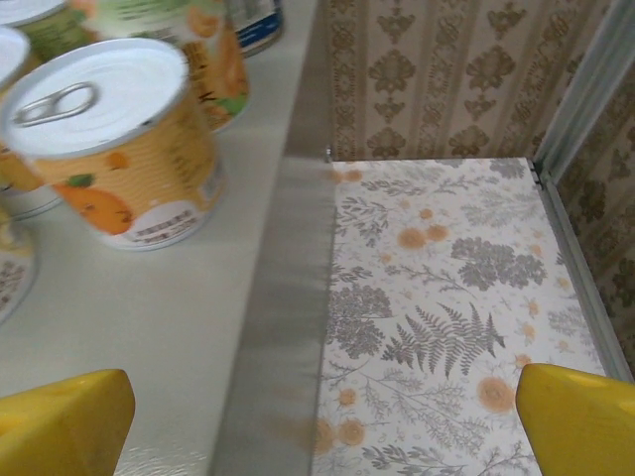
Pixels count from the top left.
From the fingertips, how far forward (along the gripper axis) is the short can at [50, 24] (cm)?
15.6 centimeters.
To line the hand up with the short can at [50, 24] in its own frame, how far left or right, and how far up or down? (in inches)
Left by 5.5 inches; up by 3.5 inches.
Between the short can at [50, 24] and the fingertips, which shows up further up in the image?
The short can at [50, 24].
